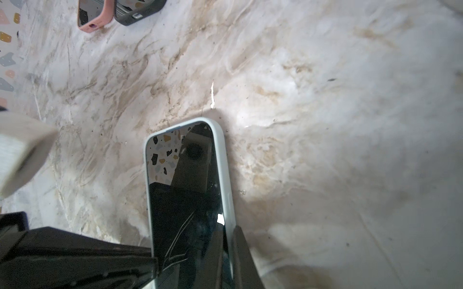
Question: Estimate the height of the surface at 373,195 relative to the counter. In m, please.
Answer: 0.000

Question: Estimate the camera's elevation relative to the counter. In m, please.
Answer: 0.097

